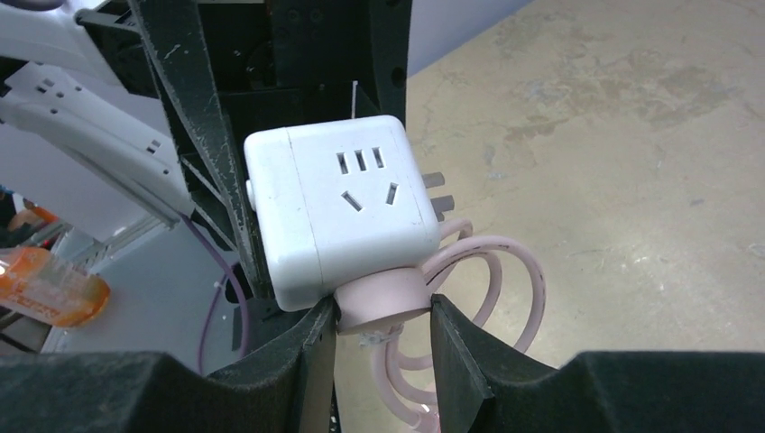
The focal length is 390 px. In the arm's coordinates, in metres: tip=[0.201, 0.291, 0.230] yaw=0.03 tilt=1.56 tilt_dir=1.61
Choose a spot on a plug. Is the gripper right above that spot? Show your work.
Plug: pixel (338, 196)
Going straight down, the gripper lands at: (384, 291)
Gap right in the image ≈ 0.004 m
Gap up in the image ≈ 0.011 m
Image right, in the arm's axes = (cos(yaw), sin(yaw)) = (cos(0.03), sin(0.03)) = (1.000, 0.030)
Image up, in the arm's axes = (-sin(yaw), cos(yaw)) = (-0.030, 1.000)
Move = gap right × image right + gap up × image up = 0.004 × (1.000, 0.030) + 0.011 × (-0.030, 1.000) = (0.004, 0.011) m
Target = tip + move = (0.201, 0.291) + (0.004, 0.011) = (0.205, 0.302) m
Distance to move = √(0.004² + 0.011²) = 0.012 m
Lined up (within 0.02 m)? 0.012 < 0.02, so yes
